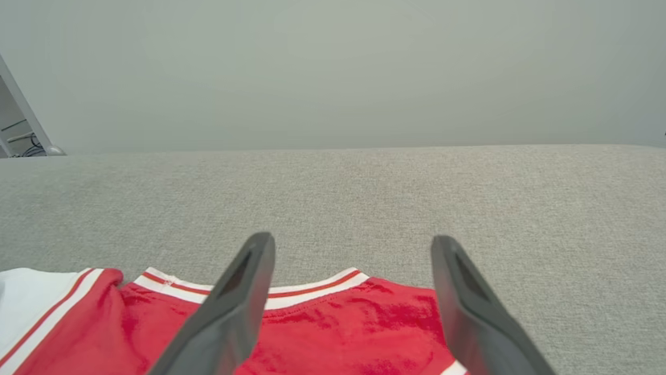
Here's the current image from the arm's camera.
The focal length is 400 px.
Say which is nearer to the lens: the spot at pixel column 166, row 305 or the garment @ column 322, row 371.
The garment @ column 322, row 371.
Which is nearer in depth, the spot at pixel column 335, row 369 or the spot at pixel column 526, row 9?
The spot at pixel column 335, row 369.
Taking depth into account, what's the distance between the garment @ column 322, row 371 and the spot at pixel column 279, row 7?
About 53.5 cm.
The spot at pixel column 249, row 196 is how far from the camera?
About 38.8 cm.
